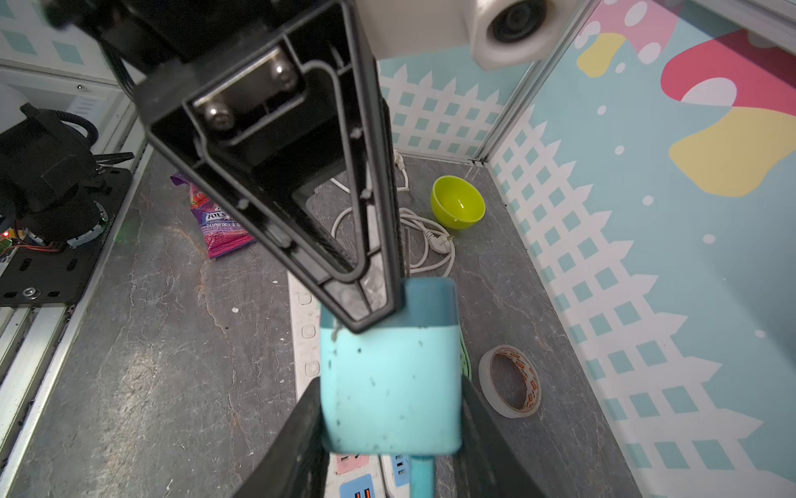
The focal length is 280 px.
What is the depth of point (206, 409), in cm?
30.5
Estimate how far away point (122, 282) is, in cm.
34.5
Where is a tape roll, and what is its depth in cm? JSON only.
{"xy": [510, 382], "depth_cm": 43.1}
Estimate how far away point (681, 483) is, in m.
0.398
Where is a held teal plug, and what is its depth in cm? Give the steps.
Position in the image: (390, 378)
Endpoints: (320, 368), (461, 366)
Size in pixels = sqrt((461 - 320)^2 + (368 - 366)^2) = 141 px
Actual size ≈ 4.2 cm
Distance = focal length * actual size / size in pixels = 280 * 4.2 / 141 = 8.3 cm
